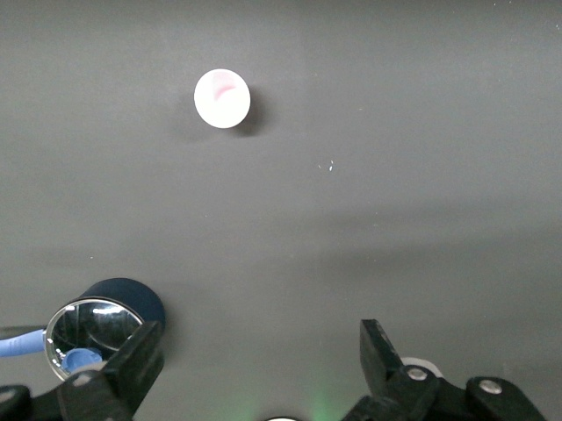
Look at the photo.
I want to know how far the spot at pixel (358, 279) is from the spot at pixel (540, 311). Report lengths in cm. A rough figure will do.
The distance of the spot at pixel (358, 279) from the spot at pixel (540, 311) is about 35 centimetres.

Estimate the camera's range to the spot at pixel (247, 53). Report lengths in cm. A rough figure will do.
From where the picture was taken, the spot at pixel (247, 53) is about 52 centimetres away.

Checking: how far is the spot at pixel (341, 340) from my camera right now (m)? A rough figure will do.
Looking through the camera, the spot at pixel (341, 340) is about 0.64 metres away.

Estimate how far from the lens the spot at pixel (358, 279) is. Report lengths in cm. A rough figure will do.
The depth of the spot at pixel (358, 279) is 61 centimetres.

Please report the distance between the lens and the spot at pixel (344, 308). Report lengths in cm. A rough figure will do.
The spot at pixel (344, 308) sits 63 centimetres from the camera.

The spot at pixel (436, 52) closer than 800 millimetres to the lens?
yes

